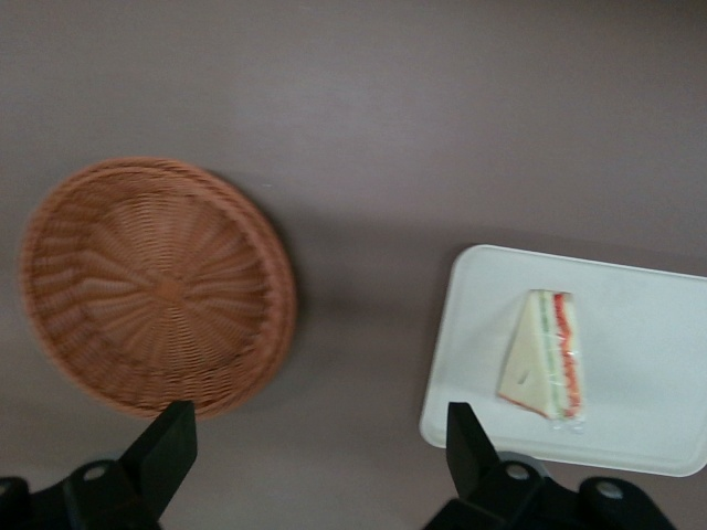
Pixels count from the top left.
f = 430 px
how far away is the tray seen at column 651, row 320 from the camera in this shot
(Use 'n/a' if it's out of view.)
0.508 metres

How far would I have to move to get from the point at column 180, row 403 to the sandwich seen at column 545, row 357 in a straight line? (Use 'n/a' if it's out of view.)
0.415 metres

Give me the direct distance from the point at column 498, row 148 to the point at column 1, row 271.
0.583 metres

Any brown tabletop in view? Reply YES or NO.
YES

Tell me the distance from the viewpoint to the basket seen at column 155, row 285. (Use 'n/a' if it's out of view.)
0.490 metres

